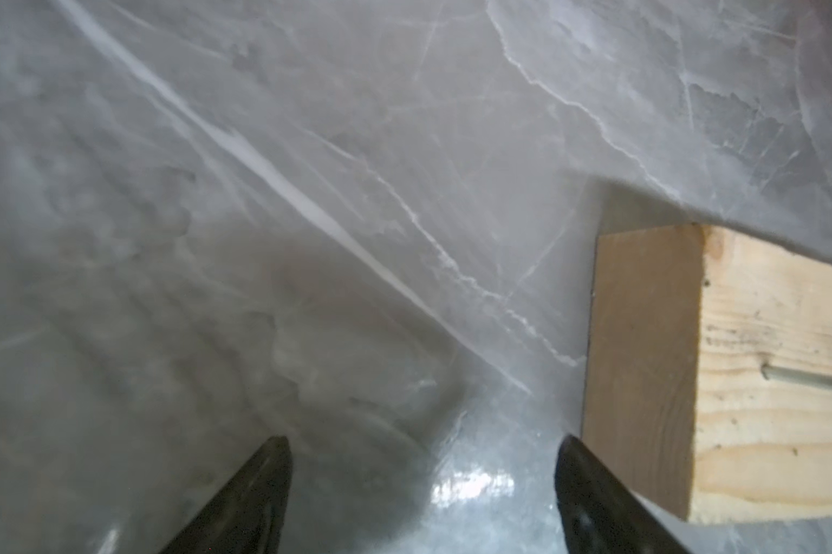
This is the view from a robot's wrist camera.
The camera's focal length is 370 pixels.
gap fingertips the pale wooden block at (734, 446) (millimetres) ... 90
